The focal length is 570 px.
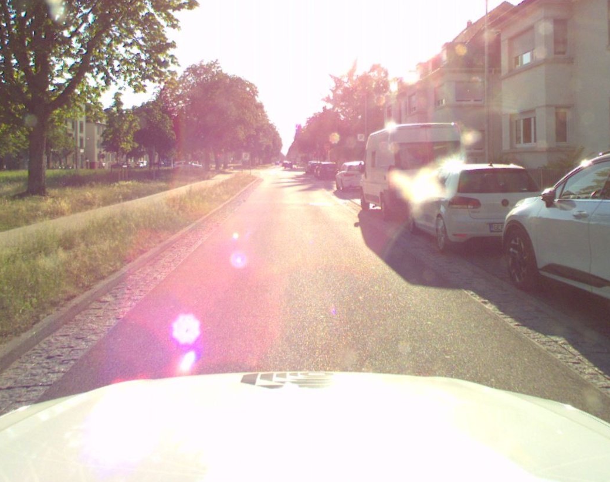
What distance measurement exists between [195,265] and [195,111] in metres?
46.7

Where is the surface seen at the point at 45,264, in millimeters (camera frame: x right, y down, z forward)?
(-3247, 275, 7060)

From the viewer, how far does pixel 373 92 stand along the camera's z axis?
214 feet

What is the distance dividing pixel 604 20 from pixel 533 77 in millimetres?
3323

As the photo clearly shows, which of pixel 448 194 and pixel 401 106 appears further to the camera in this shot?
pixel 401 106

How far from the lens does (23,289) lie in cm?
603

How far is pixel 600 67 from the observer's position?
59.3 ft

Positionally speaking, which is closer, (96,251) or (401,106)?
(96,251)

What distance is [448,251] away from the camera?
9.45m

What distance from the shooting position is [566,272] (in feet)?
19.4

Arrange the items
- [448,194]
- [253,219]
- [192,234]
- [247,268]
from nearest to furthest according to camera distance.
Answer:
[247,268] → [448,194] → [192,234] → [253,219]

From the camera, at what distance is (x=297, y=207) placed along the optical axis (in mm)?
18582

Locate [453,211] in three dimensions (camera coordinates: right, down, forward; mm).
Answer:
(2342, -491, 9234)

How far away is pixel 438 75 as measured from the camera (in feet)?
119

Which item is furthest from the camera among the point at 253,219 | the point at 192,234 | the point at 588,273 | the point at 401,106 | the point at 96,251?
the point at 401,106

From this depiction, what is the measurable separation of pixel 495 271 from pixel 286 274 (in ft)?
9.17

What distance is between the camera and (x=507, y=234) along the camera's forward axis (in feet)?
24.0

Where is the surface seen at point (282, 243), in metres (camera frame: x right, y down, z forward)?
(-0.43, 0.01, 10.37)

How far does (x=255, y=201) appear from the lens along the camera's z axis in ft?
73.3

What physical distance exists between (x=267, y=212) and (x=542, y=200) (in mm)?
11161

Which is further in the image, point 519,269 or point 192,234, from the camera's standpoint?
point 192,234

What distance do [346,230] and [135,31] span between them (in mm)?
10272

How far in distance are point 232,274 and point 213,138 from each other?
50.8 m
